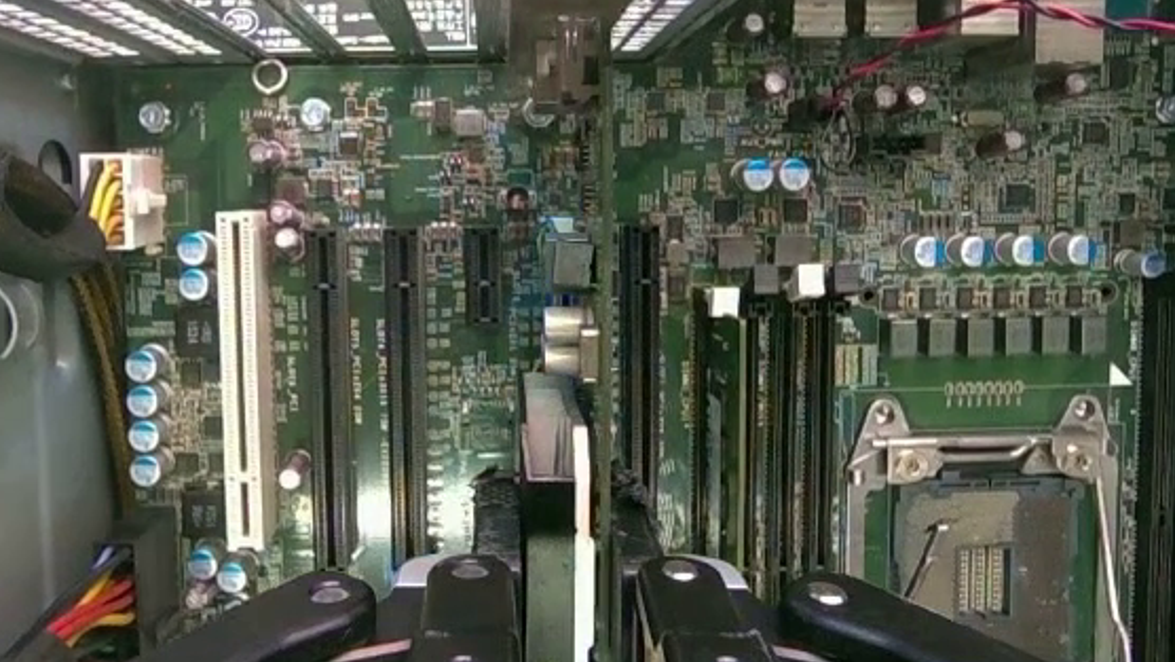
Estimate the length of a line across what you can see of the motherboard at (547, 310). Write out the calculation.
Real size ≈ 27.4 cm
Endpoints: (128, 278), (1141, 356)
Apparent size = sqrt((1141 - 128)^2 + (356 - 278)^2) = 1016 px
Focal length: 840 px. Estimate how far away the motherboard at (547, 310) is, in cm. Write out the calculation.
Depth = focal length * real size / apparent size = 840 * 27.4 / 1016 = 22.7 cm
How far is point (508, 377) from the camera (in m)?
0.222
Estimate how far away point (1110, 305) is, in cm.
22.4
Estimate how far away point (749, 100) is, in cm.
21.9
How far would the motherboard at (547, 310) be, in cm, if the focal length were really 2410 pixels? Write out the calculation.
Depth = focal length * real size / apparent size = 2410 * 27.4 / 1016 = 65.0 cm
